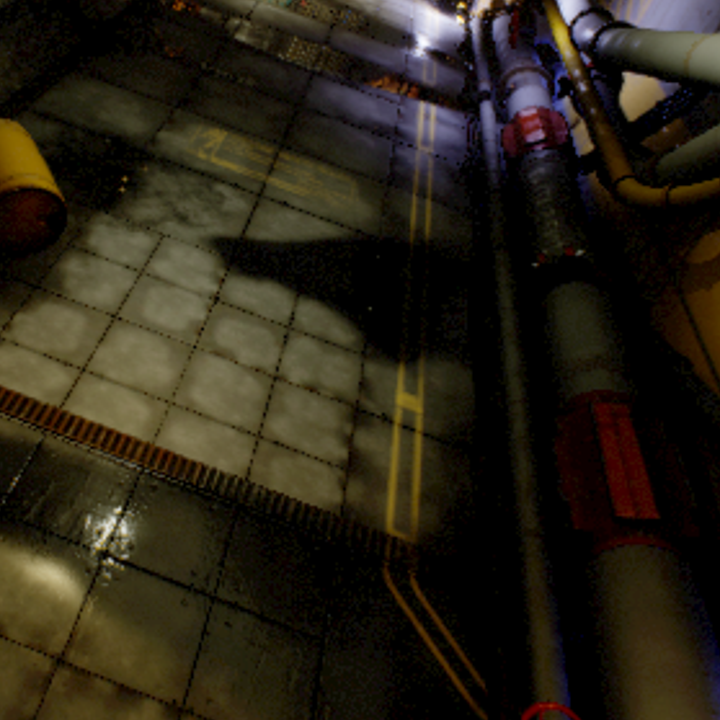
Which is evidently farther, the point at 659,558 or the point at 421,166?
the point at 421,166

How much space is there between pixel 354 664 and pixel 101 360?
9.72 ft

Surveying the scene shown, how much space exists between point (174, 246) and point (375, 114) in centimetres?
563

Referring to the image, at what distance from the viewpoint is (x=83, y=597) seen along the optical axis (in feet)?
16.8

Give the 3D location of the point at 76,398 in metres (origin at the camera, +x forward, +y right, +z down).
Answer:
(6.19, -2.20, 0.28)

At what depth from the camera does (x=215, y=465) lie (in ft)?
20.6

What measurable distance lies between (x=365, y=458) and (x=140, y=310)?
2331 mm

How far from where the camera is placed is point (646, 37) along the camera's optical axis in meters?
9.03

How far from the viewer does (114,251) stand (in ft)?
25.2

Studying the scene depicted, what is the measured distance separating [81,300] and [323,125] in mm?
5795

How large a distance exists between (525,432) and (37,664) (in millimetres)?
4398

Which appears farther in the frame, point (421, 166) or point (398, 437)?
point (421, 166)

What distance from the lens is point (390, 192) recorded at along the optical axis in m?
10.8

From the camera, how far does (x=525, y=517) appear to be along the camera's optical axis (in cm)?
678

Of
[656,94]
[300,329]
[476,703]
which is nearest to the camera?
[476,703]

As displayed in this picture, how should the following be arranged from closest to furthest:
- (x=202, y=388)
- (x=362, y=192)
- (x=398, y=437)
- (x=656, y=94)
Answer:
(x=202, y=388) → (x=398, y=437) → (x=362, y=192) → (x=656, y=94)

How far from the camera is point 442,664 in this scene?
586cm

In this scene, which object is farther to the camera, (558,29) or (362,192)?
(558,29)

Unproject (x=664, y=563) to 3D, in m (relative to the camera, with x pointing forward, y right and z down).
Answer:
(6.21, 1.98, 1.30)

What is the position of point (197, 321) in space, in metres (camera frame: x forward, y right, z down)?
(7.41, -1.50, -0.38)

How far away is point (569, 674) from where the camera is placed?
6230 millimetres

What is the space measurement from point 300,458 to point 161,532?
55.2 inches

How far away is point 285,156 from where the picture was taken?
413 inches
